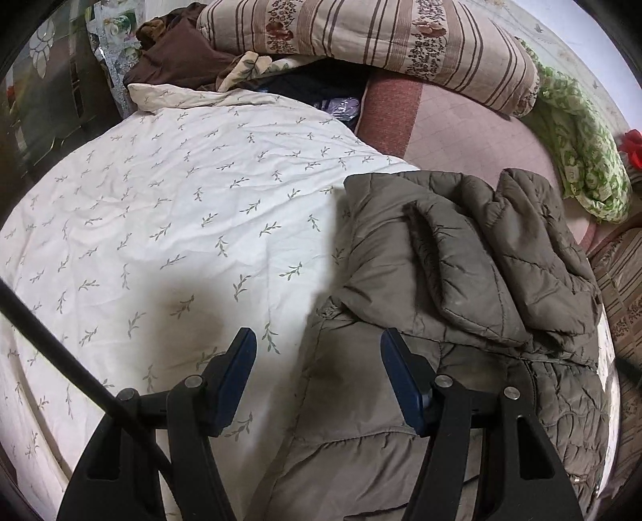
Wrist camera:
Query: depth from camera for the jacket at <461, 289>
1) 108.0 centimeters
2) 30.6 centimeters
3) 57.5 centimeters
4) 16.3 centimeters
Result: 4)
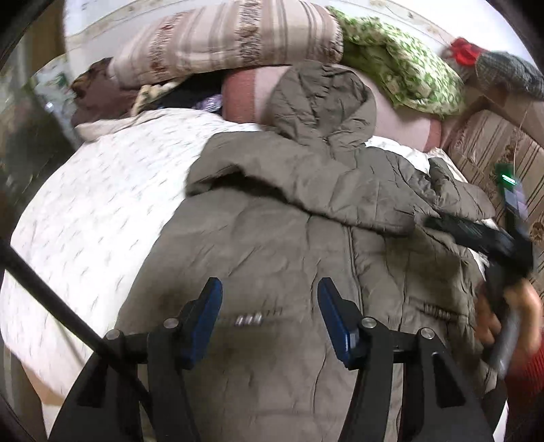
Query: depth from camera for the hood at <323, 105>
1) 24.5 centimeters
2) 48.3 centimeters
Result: 2)
